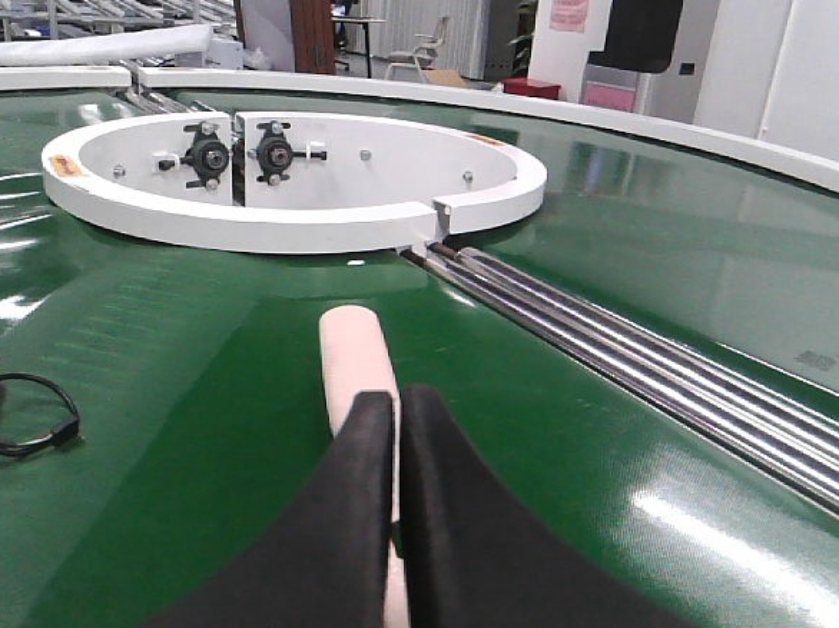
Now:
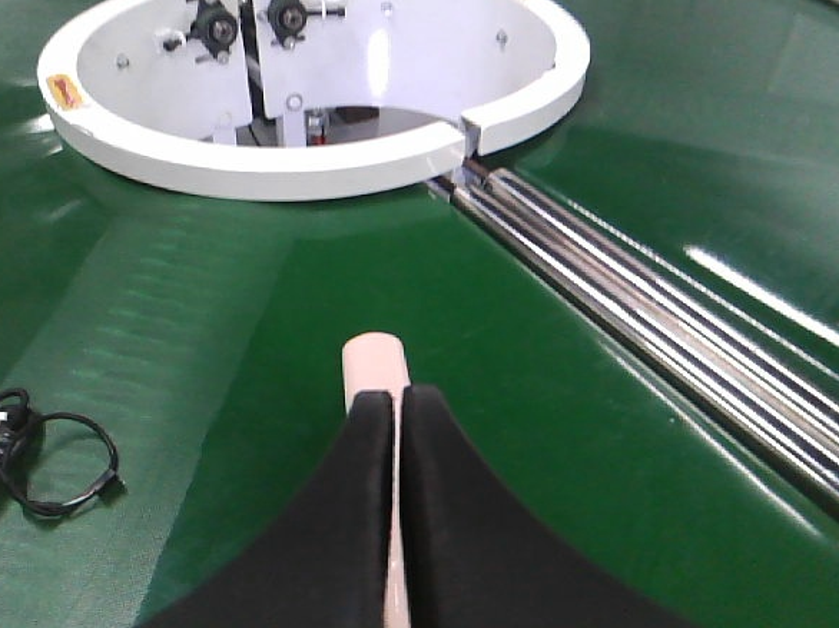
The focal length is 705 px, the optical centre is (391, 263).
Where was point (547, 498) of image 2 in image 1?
[519, 467]
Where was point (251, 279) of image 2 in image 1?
[228, 303]
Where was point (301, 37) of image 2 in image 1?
[286, 176]
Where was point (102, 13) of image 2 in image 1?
[106, 127]
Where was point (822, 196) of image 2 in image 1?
[764, 281]
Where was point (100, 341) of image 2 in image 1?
[73, 337]
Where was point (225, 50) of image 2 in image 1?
[215, 179]
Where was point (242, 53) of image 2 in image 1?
[230, 184]
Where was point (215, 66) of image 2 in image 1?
[204, 192]
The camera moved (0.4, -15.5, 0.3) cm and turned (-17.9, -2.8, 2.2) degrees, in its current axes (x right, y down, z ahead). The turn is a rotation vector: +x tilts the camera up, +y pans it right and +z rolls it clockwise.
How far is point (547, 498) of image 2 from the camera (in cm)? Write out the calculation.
Match in image 1: (519, 467)
Lens distortion: small
Without the rotation = (519, 467) rotated by (17.9, 2.8, -2.2) degrees = (553, 237)
Disparity in y = 237 − 498 = -261 px
Pixels from centre = 237 − 263 = -26 px
Depth = (focal length × move down − pixels from centre × move ahead) ÷ disparity = (705 × (-15.5) − (-26) × 0.3) ÷ (-261) = (-10927.5 − (-7.8)) ÷ (-261) = -10919.7 ÷ (-261) = 41.8 cm
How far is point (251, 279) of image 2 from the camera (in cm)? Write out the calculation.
Match in image 1: (228, 303)
Lens distortion: small
Without the rotation = (228, 303) rotated by (17.9, 2.8, -2.2) degrees = (257, 85)
Disparity in y = 85 − 279 = -194 px
Pixels from centre = 85 − 263 = -178 px
Depth = (focal length × move down − pixels from centre × move ahead) ÷ disparity = (705 × (-15.5) − (-178) × 0.3) ÷ (-194) = (-10927.5 − (-53.4)) ÷ (-194) = -10874.1 ÷ (-194) = 56.1 cm
